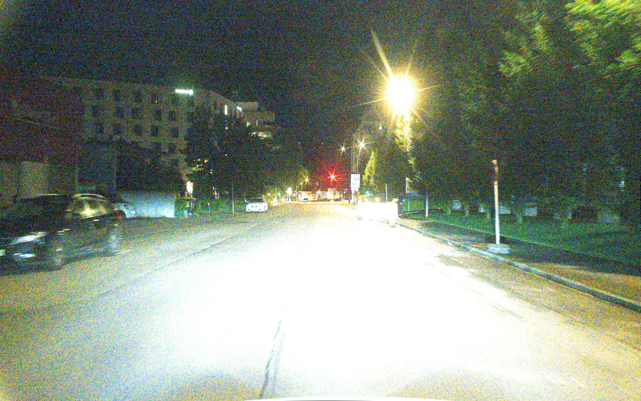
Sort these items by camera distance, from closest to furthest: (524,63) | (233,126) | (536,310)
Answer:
(536,310) < (524,63) < (233,126)

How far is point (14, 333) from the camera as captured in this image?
5854 millimetres

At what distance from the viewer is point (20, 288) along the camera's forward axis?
8.57 meters

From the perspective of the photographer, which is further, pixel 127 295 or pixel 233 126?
pixel 233 126

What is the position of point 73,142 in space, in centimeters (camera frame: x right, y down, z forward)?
(-1501, -308, 3214)

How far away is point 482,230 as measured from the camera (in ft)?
75.7

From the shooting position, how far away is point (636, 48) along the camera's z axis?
1021cm

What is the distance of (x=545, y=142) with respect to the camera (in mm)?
15637

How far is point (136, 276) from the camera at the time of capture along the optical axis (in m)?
9.84

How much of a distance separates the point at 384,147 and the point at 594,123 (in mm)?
44529

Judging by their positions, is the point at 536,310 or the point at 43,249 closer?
the point at 536,310

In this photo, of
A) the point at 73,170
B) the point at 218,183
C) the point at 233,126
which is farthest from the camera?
the point at 233,126

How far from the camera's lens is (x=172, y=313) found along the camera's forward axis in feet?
22.4

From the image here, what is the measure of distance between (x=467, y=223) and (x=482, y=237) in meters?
7.87

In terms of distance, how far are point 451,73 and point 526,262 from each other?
14.0 meters

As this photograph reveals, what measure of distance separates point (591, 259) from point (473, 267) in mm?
3123

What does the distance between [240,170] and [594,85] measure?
4629 cm

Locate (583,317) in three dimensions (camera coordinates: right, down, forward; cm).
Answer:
(342, 152, 714)

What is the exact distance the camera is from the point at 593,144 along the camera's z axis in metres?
14.6

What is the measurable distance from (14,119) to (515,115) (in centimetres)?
2275

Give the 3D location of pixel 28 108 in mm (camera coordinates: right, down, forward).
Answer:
(-14966, -4239, 27107)

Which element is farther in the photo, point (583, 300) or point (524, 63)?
point (524, 63)

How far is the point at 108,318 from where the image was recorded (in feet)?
21.4
